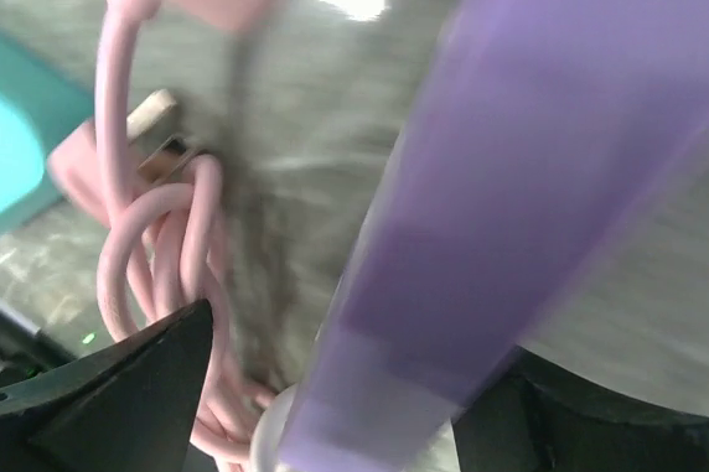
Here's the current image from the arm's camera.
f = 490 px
If the blue cube adapter at <3, 107> were put where the purple strip at <573, 88> is and the purple strip at <573, 88> where the blue cube adapter at <3, 107> is, would the purple strip at <573, 88> be moving away from the camera? yes
Which side of the blue cube adapter at <3, 107>, right or left from the camera's view, can a gripper come in from sideways with no risk of bumping the purple strip at <573, 88>? left
Working left-to-right across the frame, which of the blue cube adapter at <3, 107> and the purple strip at <573, 88> gets handled last, the blue cube adapter at <3, 107> or the purple strip at <573, 88>? the purple strip
Relative to the blue cube adapter at <3, 107>, does the purple strip at <573, 88> belong to the background or the foreground of the shot? the foreground
